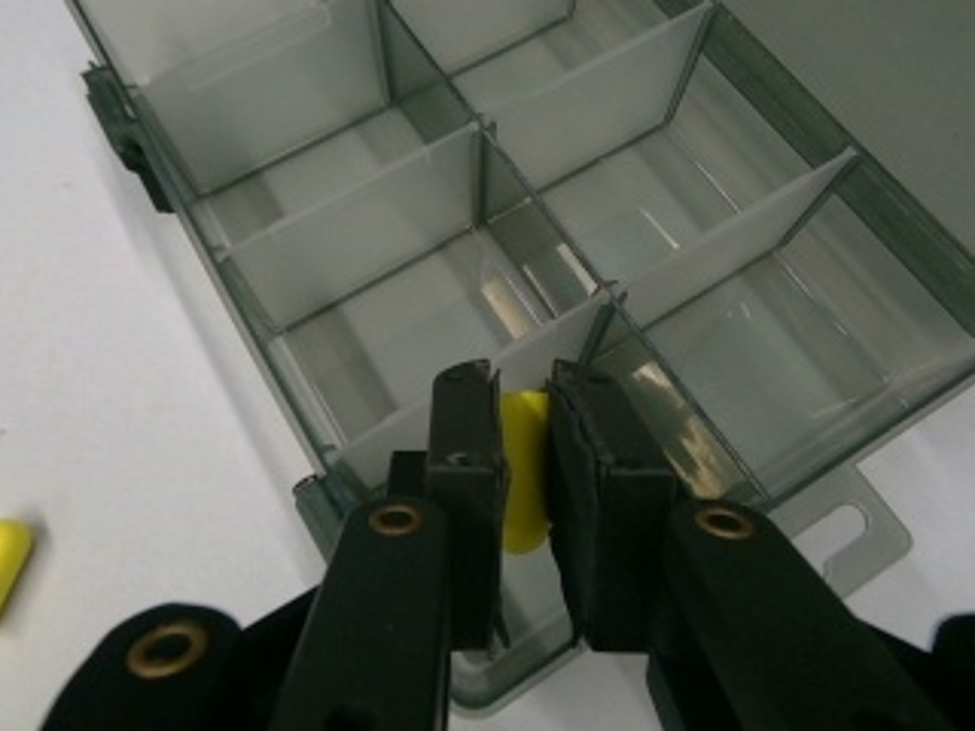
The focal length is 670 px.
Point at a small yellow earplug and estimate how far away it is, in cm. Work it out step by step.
Position in the image: (525, 467)
Edge pixels: (524, 391), (524, 552)
Apparent size = 552 - 391 = 161 px
Physical size ≈ 2.2 cm
Distance from the camera = focal length · physical size / apparent size = 670 · 2.2 / 161 = 9.2 cm
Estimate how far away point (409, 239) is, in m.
0.167
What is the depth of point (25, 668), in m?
0.149
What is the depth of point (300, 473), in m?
0.161
